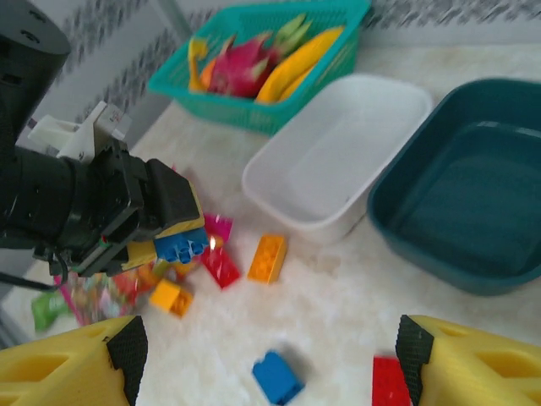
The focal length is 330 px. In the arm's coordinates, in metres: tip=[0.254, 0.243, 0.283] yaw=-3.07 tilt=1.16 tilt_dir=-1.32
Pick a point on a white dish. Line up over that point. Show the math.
White dish: pixel (338, 152)
Going straight down, the gripper lands: below the picture
Offset right in the picture ≈ 0.005 m
Offset up in the picture ≈ 0.337 m
Picture right, in the arm's axes = (cos(yaw), sin(yaw)) = (cos(-3.07), sin(-3.07)) = (-0.997, -0.072)
Picture up, in the arm's axes = (-sin(yaw), cos(yaw)) = (0.072, -0.997)
Move = offset right · picture right + offset up · picture up = 0.005 · (-0.997, -0.072) + 0.337 · (0.072, -0.997) = (0.019, -0.336) m
Target = tip + move = (0.254, 0.243) + (0.019, -0.336) = (0.273, -0.093) m
Length of the move = √(0.019² + (-0.336)²) = 0.337 m
Lined up before moving (within 0.02 m)? 0.337 ≥ 0.02, so no
